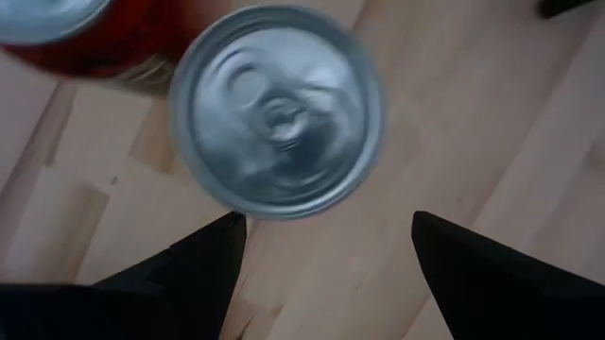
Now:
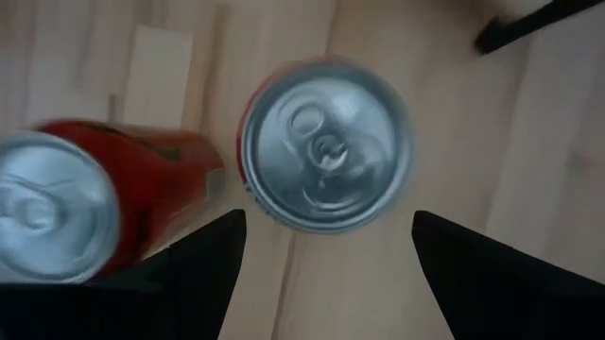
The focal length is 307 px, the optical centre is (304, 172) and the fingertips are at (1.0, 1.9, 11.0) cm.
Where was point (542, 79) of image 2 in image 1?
[593, 62]
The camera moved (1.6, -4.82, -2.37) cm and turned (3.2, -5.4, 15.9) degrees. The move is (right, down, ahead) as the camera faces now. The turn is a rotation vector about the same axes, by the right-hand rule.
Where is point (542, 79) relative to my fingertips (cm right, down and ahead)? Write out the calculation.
Match in image 1: (593, 62)
Lens distortion: small
With the camera's turn undone = (593, 62) rotated by (-3.2, 5.4, -15.9) degrees = (600, -12)
Disparity in y = -12 - 79 = -91 px
Pixels from centre = -12 - 172 = -184 px
Depth = (focal length * move down - pixels from centre * move ahead) / disparity = (307 * (-4.82) - (-184) * (-2.37)) / (-91) = (-1479.74 - 436.08) / (-91) = -1915.82 / (-91) = 21.1 cm
Right of the camera ≈ 16.5 cm
Down from the camera ≈ -6.5 cm
From the fingertips = (right, down, depth) - fingertips = (16.5, -6.5, 21.1) - (1.0, 1.9, 11.0) = (15.5, -8.4, 10.1) cm
Between the fingers? no
